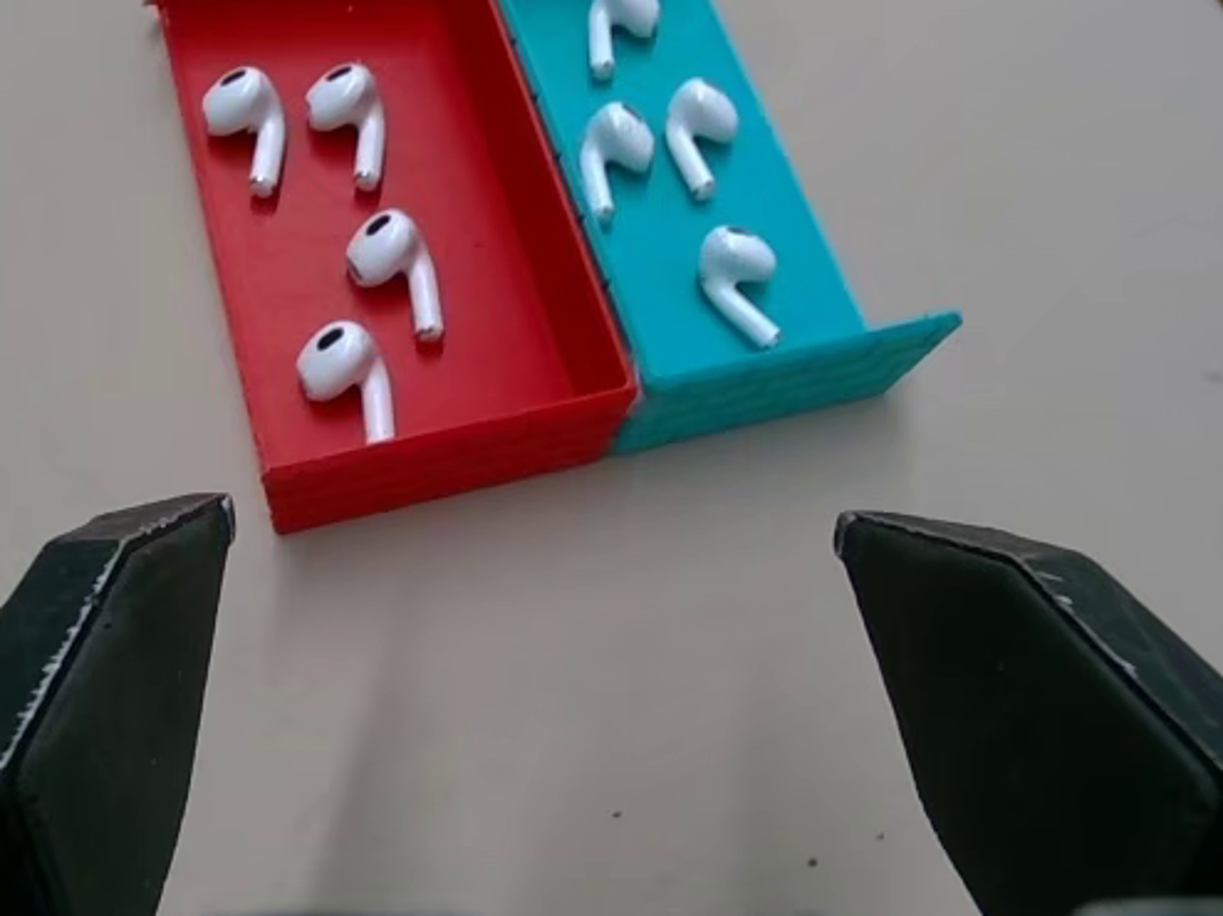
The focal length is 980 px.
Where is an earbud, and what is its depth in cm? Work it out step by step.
Location: (243, 102)
Endpoints: (219, 79), (281, 162)
Span in the image = sqrt((281 - 219)^2 + (162 - 79)^2) = 104 px
Actual span ≈ 2.3 cm
Depth = focal length * actual span / span in the image = 980 * 2.3 / 104 = 21.7 cm
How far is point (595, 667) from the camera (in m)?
0.19
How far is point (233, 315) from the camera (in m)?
0.21
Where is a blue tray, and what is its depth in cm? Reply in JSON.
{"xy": [662, 236], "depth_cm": 23.5}
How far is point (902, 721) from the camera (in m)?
0.09
